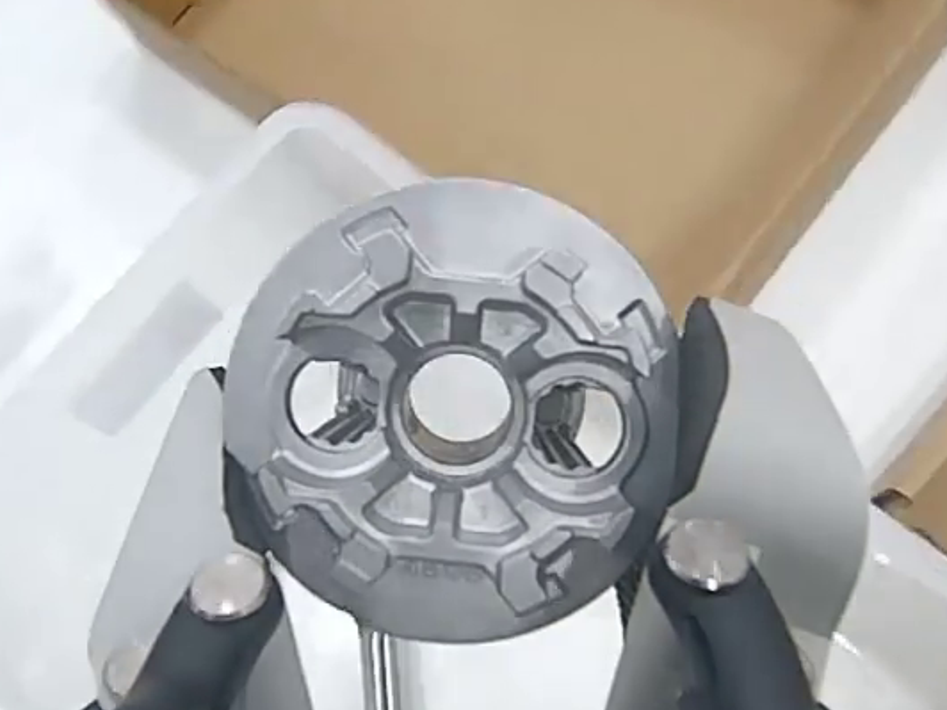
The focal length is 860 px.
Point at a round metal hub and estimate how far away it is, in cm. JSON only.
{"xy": [447, 388], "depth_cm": 11.1}
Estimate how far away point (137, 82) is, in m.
0.420
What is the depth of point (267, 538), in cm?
10.7
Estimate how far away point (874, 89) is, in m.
0.286
